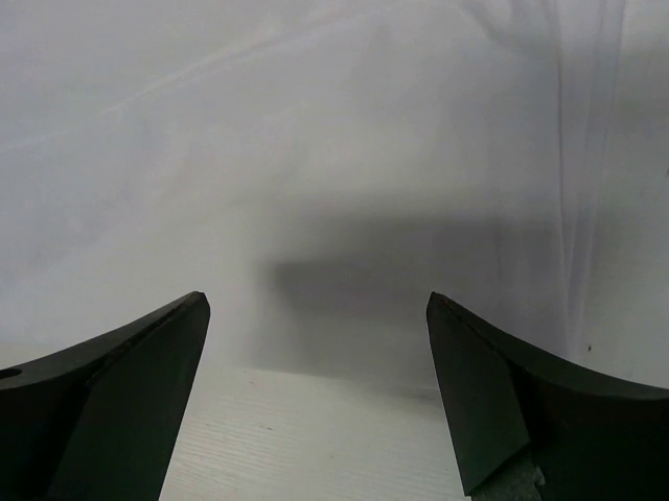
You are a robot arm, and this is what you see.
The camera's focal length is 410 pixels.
Query: I want the one farther from the camera, pixel 53,287 or pixel 504,163.
Result: pixel 53,287
Query: Quick check: how far is pixel 275,246 from pixel 268,416?
Result: 10.2 cm
Query: Less than 33 cm between the lens and pixel 268,416?
Result: yes
Query: What's the camera depth reading for pixel 373,209?
Result: 15.3 cm
Query: Seen from the camera, which is farther off, pixel 316,475 or pixel 159,105?
Result: pixel 316,475
Query: What's the camera's distance to pixel 275,246?
Result: 17.5 cm
